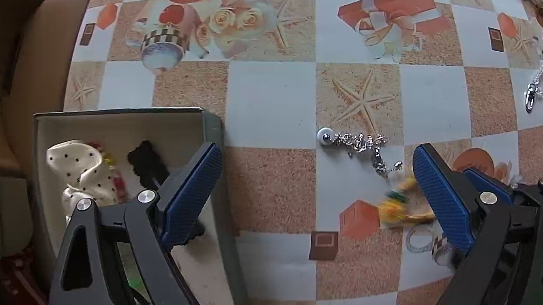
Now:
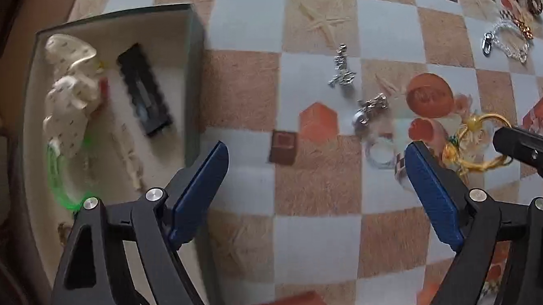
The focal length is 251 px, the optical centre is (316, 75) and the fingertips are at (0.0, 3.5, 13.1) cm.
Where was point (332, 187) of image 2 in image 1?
[371, 274]
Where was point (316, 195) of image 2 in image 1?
[356, 282]
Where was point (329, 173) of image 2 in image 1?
[369, 262]
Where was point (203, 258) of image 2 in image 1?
out of view
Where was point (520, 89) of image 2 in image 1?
out of view
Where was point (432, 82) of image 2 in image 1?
[476, 157]
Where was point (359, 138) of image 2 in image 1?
[400, 229]
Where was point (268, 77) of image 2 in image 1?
[303, 178]
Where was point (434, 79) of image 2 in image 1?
[478, 153]
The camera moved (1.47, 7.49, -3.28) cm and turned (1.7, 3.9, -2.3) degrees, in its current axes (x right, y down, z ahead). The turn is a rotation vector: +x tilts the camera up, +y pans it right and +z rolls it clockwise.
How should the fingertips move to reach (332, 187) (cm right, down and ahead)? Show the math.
Match in image 1: (371, 274)
Lens distortion: too large to triangulate
Depth ~ 17.5 cm
Right of the camera ~ 1.2 cm
Down from the camera ~ 8.5 cm
Offset = (right, down, depth) - fingertips = (1.2, 8.5, 17.5) - (0.0, 3.5, 13.1) = (1.2, 5.0, 4.4) cm
Between the fingers? no
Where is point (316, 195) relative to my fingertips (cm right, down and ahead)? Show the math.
Match in image 1: (356, 282)
Lens distortion: too large to triangulate
Depth ~ 17.1 cm
Right of the camera ~ 0.0 cm
Down from the camera ~ 9.0 cm
Offset = (right, down, depth) - fingertips = (0.0, 9.0, 17.1) - (0.0, 3.5, 13.1) = (0.0, 5.5, 4.0) cm
Between the fingers? no
